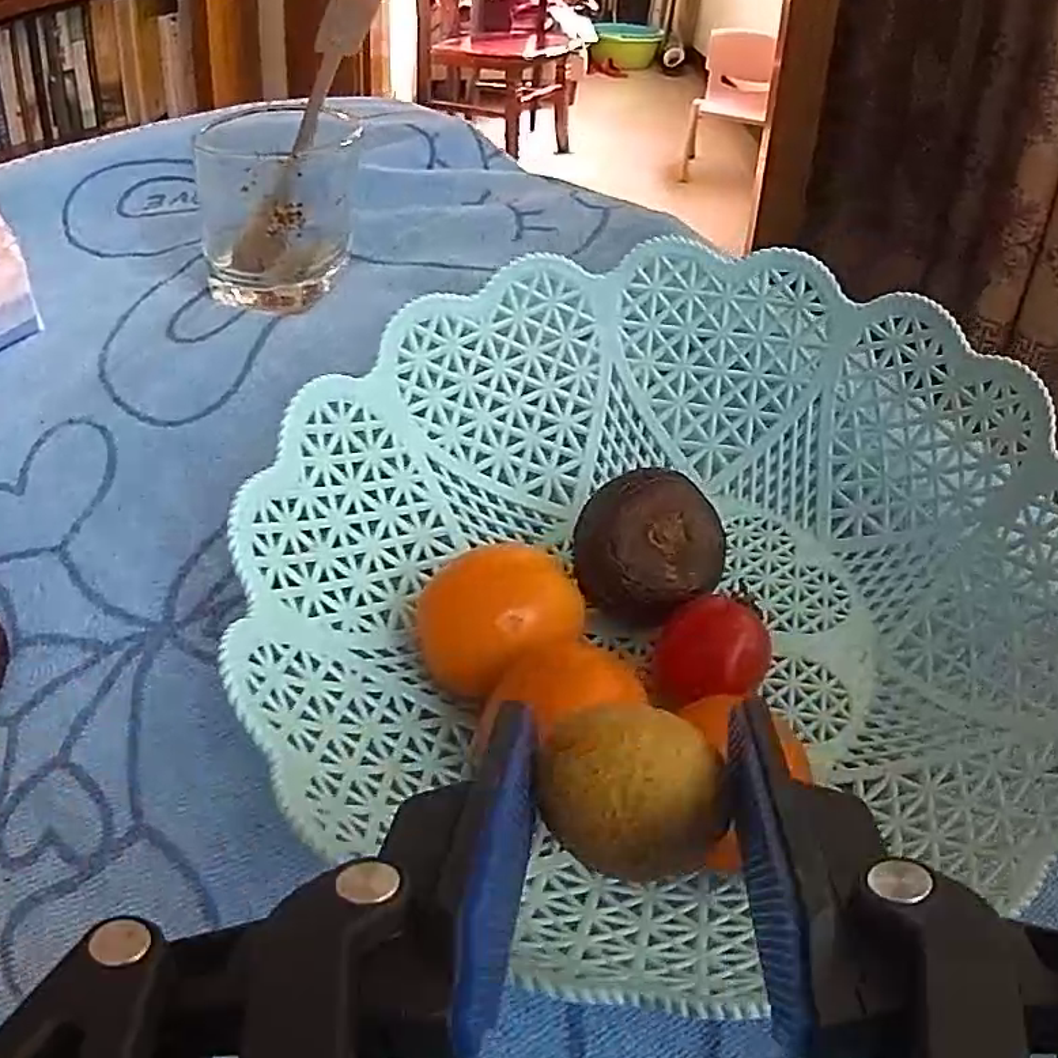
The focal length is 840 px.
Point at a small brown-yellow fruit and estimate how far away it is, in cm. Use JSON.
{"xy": [628, 793], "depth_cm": 10.5}
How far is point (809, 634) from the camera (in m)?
0.22
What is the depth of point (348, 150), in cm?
30.6
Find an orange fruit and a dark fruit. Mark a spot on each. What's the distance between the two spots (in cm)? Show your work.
Orange fruit: pixel (492, 603), depth ≈ 19.0 cm
Dark fruit: pixel (643, 536), depth ≈ 20.9 cm
Offset across the image ≈ 3.8 cm
Depth offset = 20.9 − 19.0 = 1.9 cm
Straight-line distance = √(offset across the image² + depth offset²) = √(3.8² + 1.9²) = 4.2 cm
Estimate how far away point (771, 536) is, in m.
0.24
